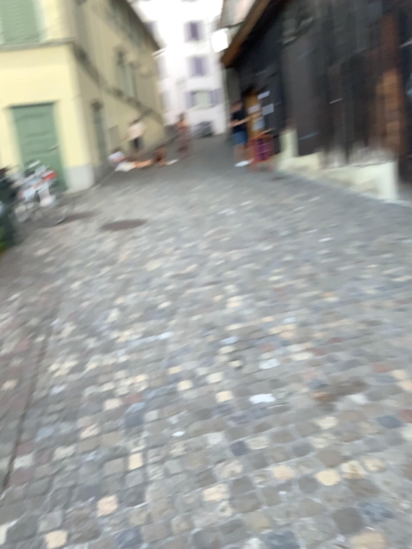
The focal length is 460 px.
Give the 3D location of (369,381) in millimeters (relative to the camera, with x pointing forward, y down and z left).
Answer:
(2338, 574, -830)

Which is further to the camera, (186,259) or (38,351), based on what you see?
(186,259)

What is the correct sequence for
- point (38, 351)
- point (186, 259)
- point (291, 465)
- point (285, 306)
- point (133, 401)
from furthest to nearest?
point (186, 259), point (285, 306), point (38, 351), point (133, 401), point (291, 465)

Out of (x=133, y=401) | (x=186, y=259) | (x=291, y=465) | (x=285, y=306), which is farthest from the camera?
(x=186, y=259)

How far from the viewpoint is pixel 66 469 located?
6.52ft

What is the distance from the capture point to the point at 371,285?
3.64m

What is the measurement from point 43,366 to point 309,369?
1665mm

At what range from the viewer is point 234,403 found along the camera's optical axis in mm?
2301

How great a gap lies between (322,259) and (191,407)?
2.57 meters

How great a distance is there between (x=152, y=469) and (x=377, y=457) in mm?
907

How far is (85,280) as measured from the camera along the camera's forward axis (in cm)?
466

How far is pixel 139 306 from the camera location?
12.4 feet

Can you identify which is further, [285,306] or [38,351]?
[285,306]

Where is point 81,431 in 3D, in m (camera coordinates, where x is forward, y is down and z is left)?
(2.24, 0.79, 0.60)

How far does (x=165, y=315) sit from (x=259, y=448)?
5.67 ft

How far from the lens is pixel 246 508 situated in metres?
1.65

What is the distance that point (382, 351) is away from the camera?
2.62 meters

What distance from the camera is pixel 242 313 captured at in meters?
3.41

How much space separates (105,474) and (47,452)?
1.21 ft

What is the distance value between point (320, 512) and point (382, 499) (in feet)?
0.74

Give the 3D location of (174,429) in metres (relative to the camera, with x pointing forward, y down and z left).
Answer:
(2.16, 0.75, 0.15)

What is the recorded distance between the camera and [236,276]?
13.9 feet
